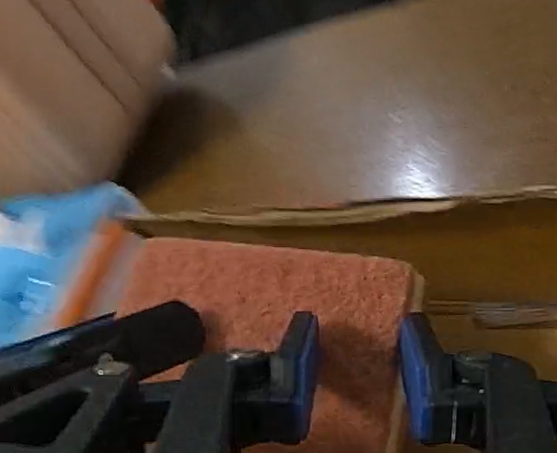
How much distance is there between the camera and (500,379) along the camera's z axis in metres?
0.088

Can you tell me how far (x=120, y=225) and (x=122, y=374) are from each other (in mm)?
182

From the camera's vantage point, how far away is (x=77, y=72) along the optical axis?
1.206ft

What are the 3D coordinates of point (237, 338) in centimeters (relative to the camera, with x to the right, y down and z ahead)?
(-1.1, 3.0, 16.5)

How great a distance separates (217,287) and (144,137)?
31.0 centimetres

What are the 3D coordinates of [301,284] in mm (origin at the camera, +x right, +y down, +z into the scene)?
(6, 15, 163)

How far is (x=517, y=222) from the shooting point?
0.179m

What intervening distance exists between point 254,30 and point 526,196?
93.0 centimetres

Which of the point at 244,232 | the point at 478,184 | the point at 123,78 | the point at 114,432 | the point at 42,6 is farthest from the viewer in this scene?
the point at 123,78

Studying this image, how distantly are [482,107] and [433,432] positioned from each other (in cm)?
23.8

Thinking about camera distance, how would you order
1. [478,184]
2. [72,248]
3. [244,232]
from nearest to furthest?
1. [244,232]
2. [478,184]
3. [72,248]

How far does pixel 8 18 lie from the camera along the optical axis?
12.79 inches

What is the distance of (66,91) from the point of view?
361mm

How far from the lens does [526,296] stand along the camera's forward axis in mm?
208

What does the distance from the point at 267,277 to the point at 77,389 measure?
0.086 meters

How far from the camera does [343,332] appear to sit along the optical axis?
0.150 m

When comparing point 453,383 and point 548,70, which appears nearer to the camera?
point 453,383

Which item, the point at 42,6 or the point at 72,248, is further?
the point at 42,6

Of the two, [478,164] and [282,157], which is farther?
[282,157]

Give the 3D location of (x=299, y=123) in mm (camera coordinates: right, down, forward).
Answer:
(12, -62, 367)

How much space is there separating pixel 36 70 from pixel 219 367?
12.07 inches

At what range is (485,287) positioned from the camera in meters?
0.213

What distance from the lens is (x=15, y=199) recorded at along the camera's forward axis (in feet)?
1.258
